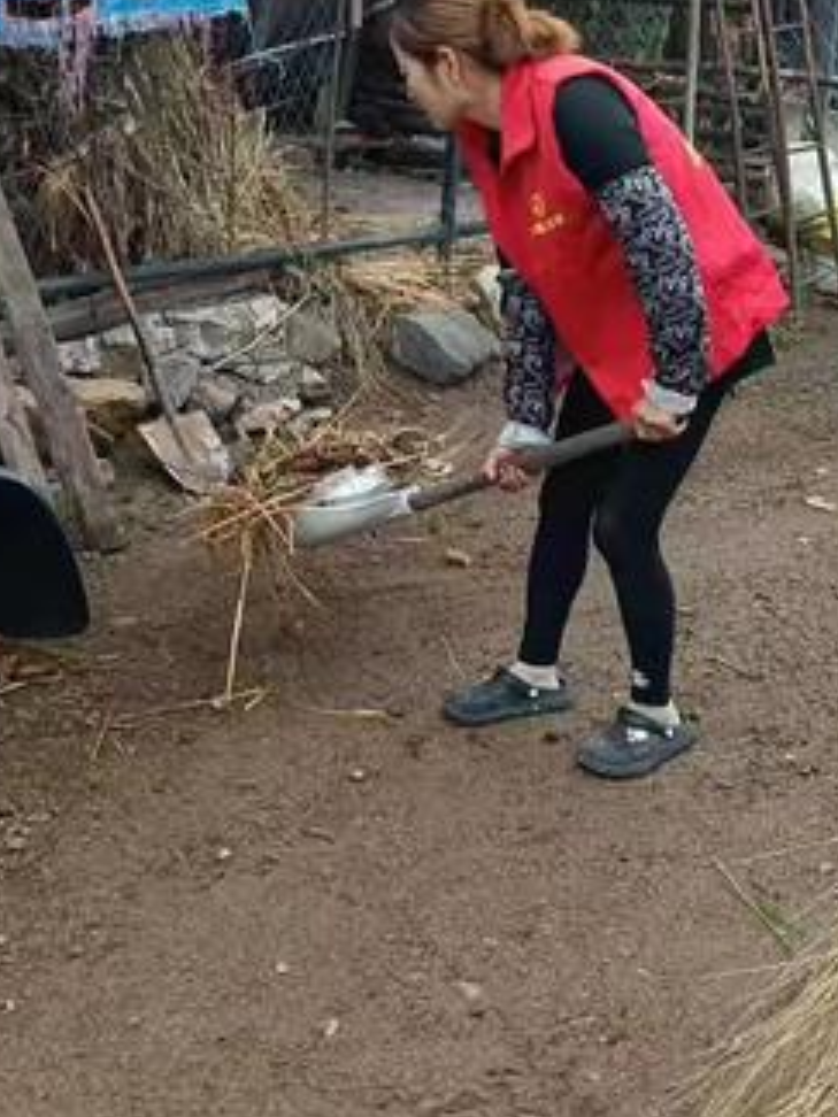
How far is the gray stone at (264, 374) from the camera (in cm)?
556.2
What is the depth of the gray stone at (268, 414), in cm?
536.3
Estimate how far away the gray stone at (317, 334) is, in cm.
581.6
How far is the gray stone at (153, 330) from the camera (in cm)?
543.8
